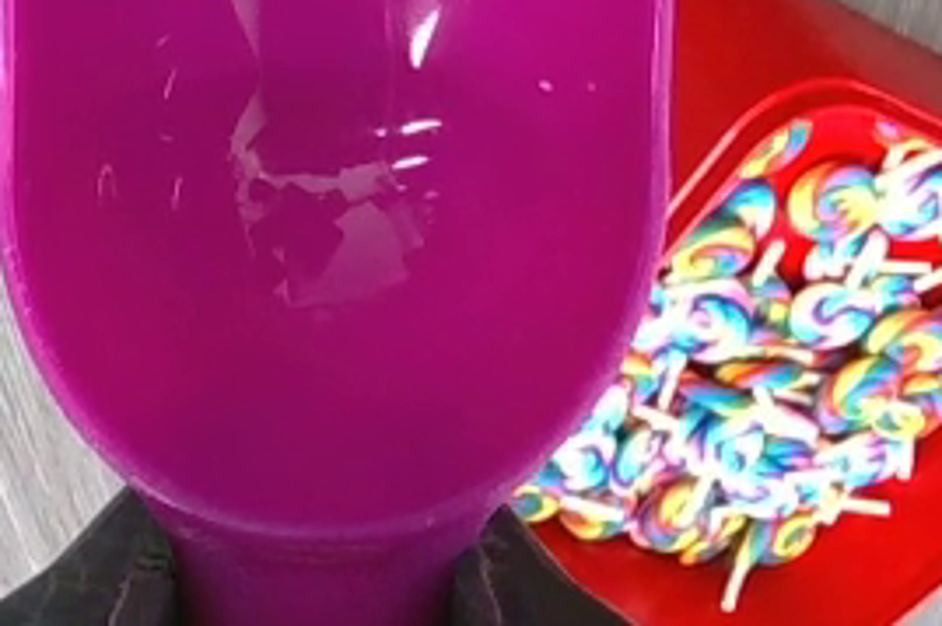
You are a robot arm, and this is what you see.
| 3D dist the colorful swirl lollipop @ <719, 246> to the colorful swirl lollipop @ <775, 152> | 1.2 inches |
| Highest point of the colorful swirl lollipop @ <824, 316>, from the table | 0.6 inches |
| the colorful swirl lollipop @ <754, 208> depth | 14.6 inches |
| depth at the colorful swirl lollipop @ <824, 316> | 15.7 inches |
